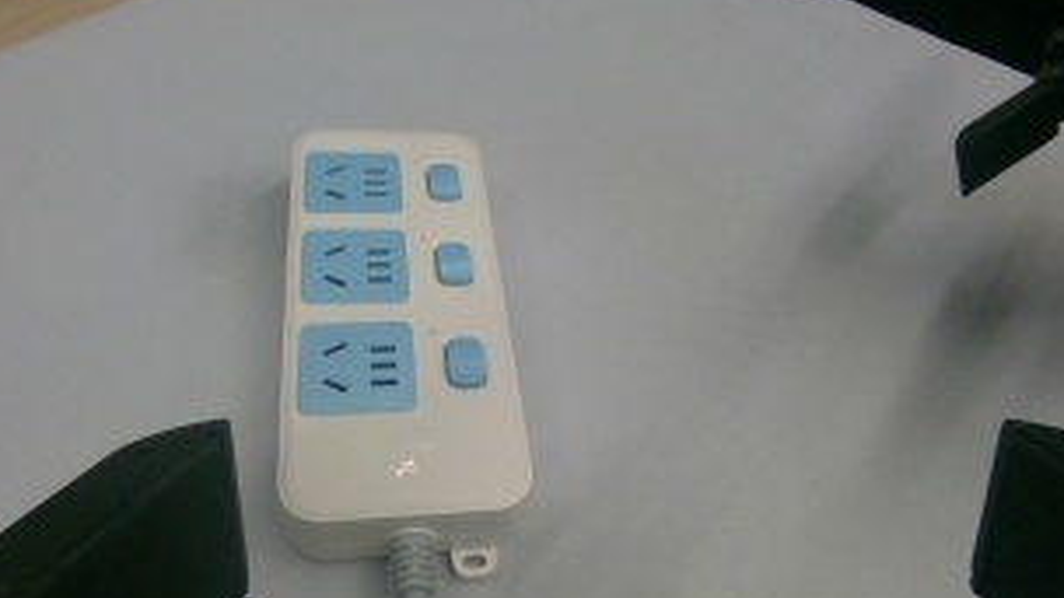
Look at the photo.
How wide is the power strip @ <400, 407> from the gripper's point of view? 0.07 m
How far away from the viewer does the power strip @ <400, 407> sit? 0.22 m
